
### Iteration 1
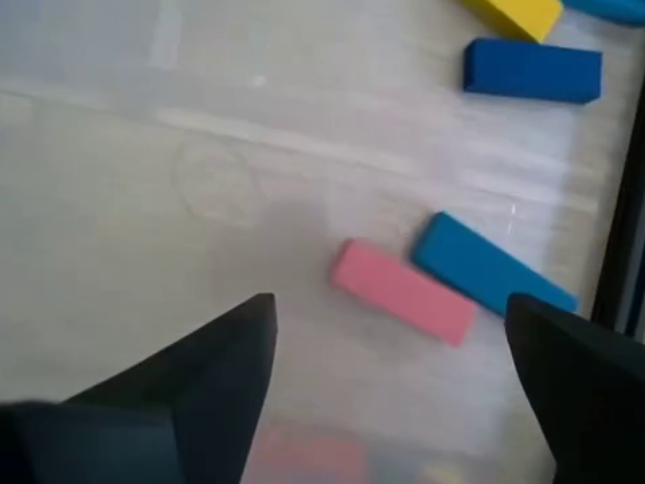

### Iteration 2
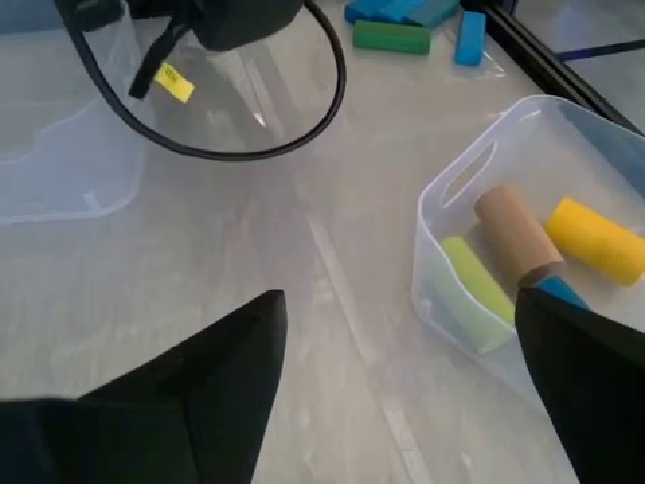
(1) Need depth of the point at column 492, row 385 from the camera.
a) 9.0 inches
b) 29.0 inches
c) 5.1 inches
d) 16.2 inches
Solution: a
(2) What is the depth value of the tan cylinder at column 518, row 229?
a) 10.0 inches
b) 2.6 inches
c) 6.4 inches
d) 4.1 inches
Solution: a
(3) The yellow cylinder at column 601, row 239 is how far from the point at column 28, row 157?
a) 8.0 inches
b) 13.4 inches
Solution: b
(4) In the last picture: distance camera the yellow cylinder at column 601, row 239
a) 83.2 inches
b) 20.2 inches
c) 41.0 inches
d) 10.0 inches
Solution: d
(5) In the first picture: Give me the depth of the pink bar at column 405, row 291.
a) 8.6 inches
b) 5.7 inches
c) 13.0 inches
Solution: a
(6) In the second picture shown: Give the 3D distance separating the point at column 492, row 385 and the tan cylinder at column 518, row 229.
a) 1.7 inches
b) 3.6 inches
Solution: b
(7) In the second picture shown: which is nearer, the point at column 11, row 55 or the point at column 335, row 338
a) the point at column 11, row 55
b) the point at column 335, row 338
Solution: b
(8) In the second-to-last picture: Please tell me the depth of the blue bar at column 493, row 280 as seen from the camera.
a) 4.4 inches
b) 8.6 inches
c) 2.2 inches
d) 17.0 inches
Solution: b
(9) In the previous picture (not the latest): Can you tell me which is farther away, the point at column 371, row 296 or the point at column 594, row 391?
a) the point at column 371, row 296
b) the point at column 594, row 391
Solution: a
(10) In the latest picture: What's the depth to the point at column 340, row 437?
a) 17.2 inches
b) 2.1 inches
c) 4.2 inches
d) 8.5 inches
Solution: d
